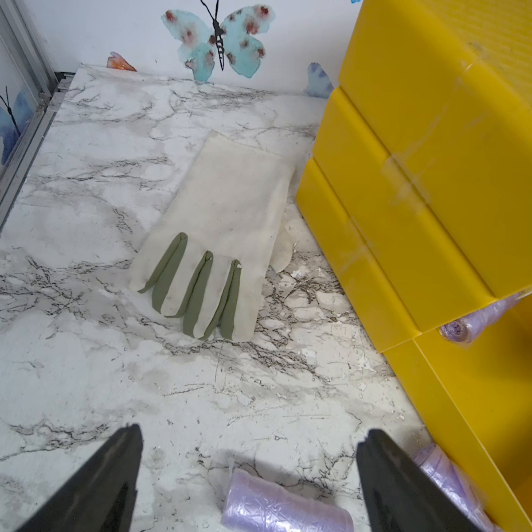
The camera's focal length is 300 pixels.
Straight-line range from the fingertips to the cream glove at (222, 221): 11.4 inches.
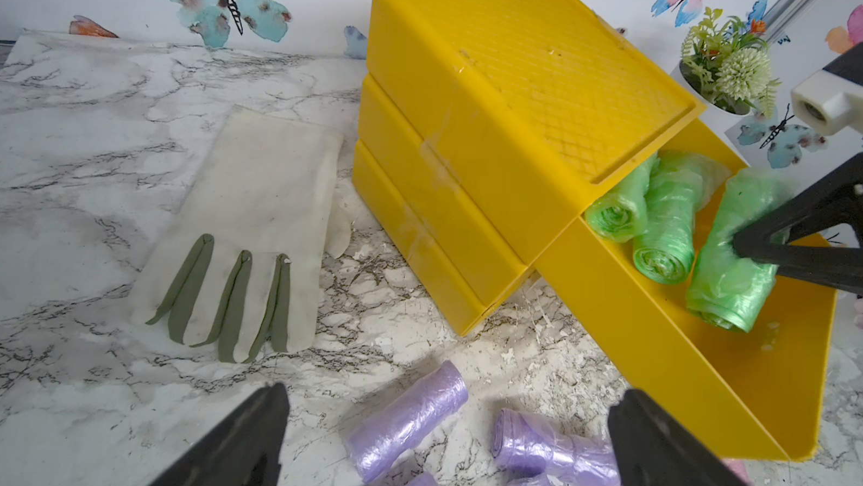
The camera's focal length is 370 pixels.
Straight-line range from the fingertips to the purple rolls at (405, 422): 8.8 inches.
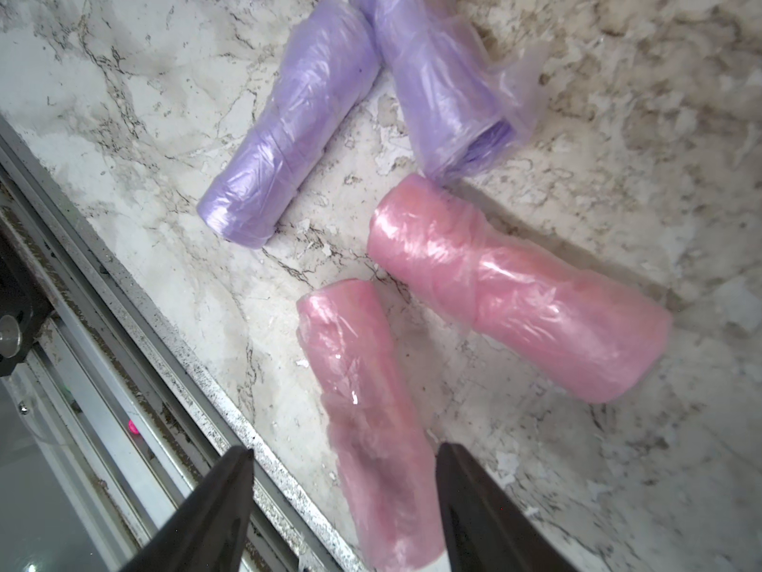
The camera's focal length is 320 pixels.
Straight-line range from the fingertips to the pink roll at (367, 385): 1.3 inches.
